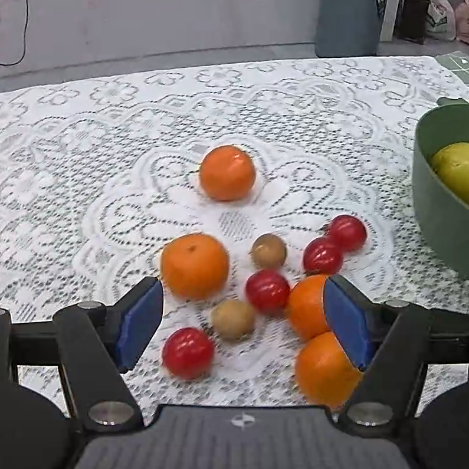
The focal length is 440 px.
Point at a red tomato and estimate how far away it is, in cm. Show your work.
Pixel: (187, 353)
Endpoints: (163, 346), (213, 361)
Apparent size = √((213 − 163)² + (361 − 346)²) = 52 px
True size ≈ 3.1 cm
Distance = focal length × true size / apparent size = 440 × 3.1 / 52 = 26.2 cm
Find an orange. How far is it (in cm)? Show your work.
Pixel: (194, 266)
Endpoints: (159, 267), (230, 267)
Apparent size = 230 − 159 = 71 px
True size ≈ 4.7 cm
Distance = focal length × true size / apparent size = 440 × 4.7 / 71 = 29.1 cm
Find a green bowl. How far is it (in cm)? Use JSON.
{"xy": [447, 235], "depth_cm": 29.5}
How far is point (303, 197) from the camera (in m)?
0.391
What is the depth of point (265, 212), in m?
0.373
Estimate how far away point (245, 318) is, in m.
0.267
